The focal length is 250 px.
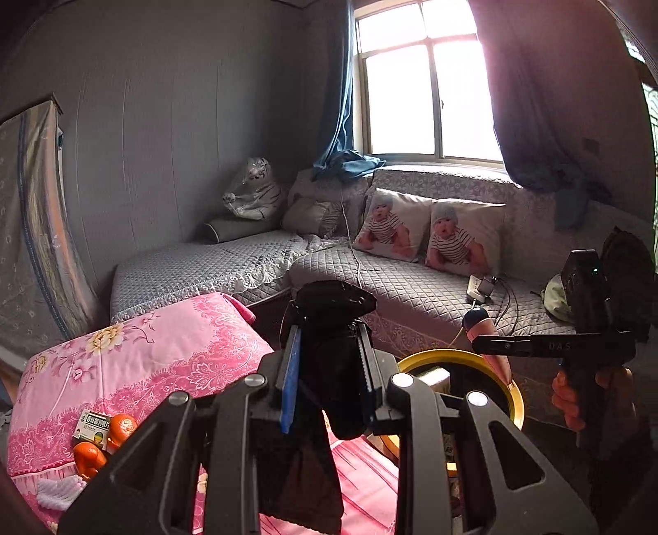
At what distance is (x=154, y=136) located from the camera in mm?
1350

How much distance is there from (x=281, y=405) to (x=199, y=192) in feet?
6.83

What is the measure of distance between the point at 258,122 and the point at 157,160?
95.8 cm

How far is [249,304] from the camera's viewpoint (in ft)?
3.85

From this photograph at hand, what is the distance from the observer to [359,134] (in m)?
2.02

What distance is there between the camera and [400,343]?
34.78 inches

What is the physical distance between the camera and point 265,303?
1239mm

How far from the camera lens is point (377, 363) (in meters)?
0.09

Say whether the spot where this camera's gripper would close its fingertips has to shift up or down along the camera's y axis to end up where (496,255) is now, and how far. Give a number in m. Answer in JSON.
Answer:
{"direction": "up", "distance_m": 0.090}

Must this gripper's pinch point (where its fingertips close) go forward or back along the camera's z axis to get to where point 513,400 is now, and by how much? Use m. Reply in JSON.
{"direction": "forward", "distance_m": 0.179}

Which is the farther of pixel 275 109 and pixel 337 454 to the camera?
pixel 275 109

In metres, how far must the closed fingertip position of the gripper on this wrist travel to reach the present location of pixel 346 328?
0.01

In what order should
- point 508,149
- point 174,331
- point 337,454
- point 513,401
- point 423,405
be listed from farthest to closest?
point 508,149
point 174,331
point 513,401
point 337,454
point 423,405

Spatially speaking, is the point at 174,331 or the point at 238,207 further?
the point at 238,207

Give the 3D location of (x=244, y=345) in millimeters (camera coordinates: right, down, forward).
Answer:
(-168, 154, 463)

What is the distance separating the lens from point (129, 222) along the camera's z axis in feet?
4.60

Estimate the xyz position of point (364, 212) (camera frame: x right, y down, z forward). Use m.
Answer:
(0.231, -0.358, 1.628)

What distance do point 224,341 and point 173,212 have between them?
1.66 metres

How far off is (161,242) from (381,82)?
2.26 meters

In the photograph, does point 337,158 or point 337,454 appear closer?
point 337,454

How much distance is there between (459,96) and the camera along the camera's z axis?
4.516ft

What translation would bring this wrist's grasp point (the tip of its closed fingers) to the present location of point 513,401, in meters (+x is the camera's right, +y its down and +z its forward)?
(0.321, 0.199, 0.175)

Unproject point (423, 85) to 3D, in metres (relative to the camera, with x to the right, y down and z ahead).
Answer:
(0.747, -1.437, 1.520)

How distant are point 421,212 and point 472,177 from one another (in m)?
0.38

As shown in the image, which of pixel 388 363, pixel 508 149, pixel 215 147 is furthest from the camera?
pixel 215 147

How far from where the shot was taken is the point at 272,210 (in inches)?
78.37

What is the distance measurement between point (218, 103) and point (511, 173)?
7.100 feet
